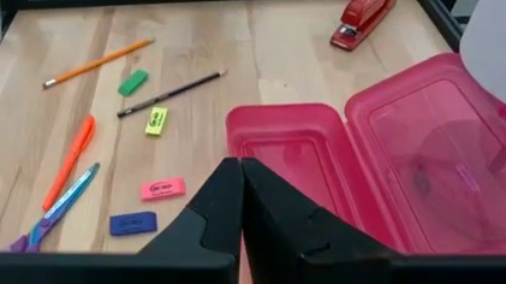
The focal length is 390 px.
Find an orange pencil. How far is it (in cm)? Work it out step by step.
Position in the image: (82, 140)
Opposite edges: (46, 210), (93, 117)
Apparent span = sqrt((93 - 46)**2 + (210 - 117)**2) = 104 px
True span ~ 13.2 cm
Depth = focal length * true span / apparent span = 390 * 13.2 / 104 = 49.5 cm
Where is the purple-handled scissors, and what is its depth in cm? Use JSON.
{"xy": [28, 242], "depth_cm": 40.3}
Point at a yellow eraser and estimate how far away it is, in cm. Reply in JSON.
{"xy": [156, 120], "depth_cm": 51.0}
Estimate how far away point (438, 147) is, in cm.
42.9
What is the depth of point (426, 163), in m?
0.423
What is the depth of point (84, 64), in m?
0.604
